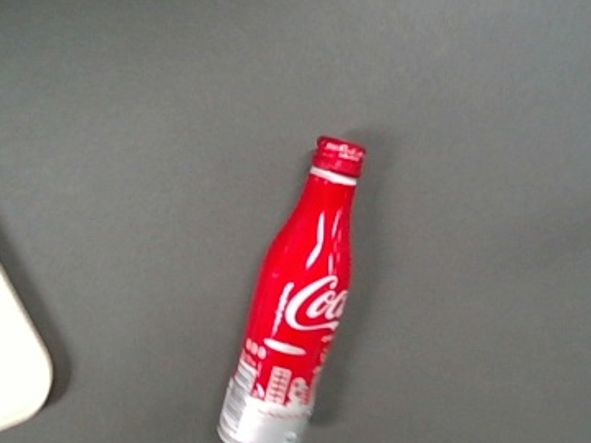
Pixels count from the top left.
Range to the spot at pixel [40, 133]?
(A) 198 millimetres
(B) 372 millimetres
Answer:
B
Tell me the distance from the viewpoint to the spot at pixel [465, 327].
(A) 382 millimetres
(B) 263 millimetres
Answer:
A
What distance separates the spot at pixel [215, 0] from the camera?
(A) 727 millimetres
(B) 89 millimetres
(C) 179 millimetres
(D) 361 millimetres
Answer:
D
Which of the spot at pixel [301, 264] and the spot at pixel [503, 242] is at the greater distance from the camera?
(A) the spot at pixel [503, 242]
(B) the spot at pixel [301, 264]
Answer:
A
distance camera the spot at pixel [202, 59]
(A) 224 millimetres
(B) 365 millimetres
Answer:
B
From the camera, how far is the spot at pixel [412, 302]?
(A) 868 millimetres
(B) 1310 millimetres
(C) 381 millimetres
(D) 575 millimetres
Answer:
C
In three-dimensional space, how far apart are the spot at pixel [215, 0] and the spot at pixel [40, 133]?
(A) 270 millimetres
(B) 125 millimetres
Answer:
B
